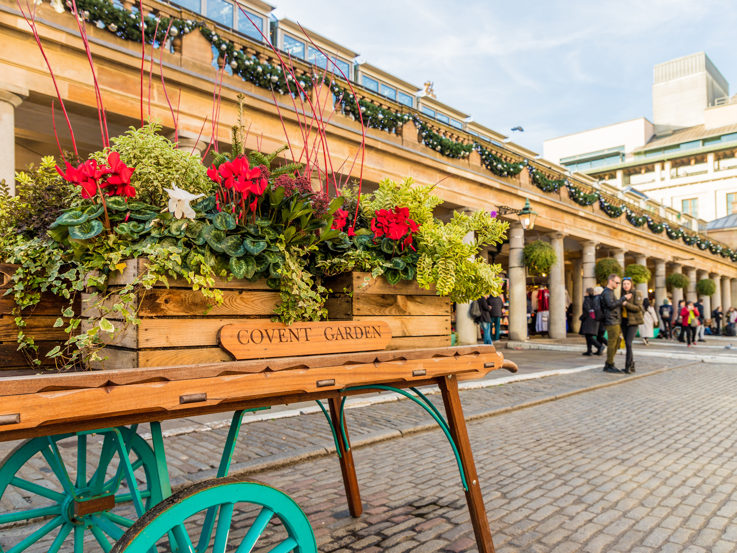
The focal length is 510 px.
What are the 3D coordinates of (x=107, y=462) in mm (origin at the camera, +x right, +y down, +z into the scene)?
(-1159, 828, 2276)

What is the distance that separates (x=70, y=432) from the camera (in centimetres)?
154

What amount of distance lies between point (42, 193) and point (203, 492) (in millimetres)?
1351

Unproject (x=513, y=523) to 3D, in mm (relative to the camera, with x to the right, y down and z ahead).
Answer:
(902, 1534, 3124)

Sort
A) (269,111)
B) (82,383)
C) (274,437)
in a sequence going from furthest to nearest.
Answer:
(269,111) → (274,437) → (82,383)

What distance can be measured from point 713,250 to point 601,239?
19951 mm

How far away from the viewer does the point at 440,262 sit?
229 centimetres

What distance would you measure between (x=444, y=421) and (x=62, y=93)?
7561mm

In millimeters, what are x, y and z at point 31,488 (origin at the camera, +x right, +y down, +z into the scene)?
(-1449, 911, 2210)

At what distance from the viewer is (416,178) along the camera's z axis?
12873 mm

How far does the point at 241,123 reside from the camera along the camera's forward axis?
7.03ft

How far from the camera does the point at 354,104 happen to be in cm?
1119

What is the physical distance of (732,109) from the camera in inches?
2317

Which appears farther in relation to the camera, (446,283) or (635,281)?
(635,281)

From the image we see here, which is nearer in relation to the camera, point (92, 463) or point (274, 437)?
point (92, 463)

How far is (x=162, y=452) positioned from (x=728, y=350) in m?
20.1

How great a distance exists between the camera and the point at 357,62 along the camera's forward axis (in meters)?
14.5

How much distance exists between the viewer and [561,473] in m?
4.07

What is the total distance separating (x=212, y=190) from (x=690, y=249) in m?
35.2

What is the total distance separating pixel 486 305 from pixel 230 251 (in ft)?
38.2

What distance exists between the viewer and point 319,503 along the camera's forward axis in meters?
3.44

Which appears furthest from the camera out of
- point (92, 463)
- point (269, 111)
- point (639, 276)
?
point (639, 276)

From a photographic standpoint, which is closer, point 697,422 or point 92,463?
point 92,463
